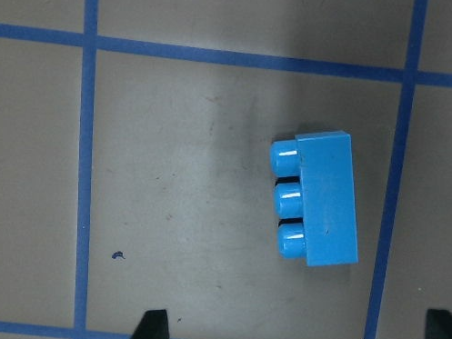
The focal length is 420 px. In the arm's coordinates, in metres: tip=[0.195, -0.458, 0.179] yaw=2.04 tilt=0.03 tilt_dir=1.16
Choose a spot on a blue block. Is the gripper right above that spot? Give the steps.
Blue block: at (317, 158)
Where the gripper would land: (280, 215)
Error right in the picture ≈ 0.027 m
Error up in the picture ≈ 0.042 m
Picture right, in the arm's axes = (cos(yaw), sin(yaw)) = (cos(2.04), sin(2.04)) = (-0.452, 0.892)
Picture up, in the arm's axes = (-sin(yaw), cos(yaw)) = (-0.892, -0.452)
Move = error right · picture right + error up · picture up = 0.027 · (-0.452, 0.892) + 0.042 · (-0.892, -0.452) = (-0.050, 0.005) m
New position = tip + move = (0.195, -0.458) + (-0.050, 0.005) = (0.145, -0.453) m
Length of the move = √((-0.050)² + 0.005²) = 0.050 m
Lined up (within 0.02 m)? 0.050 ≥ 0.02, so no
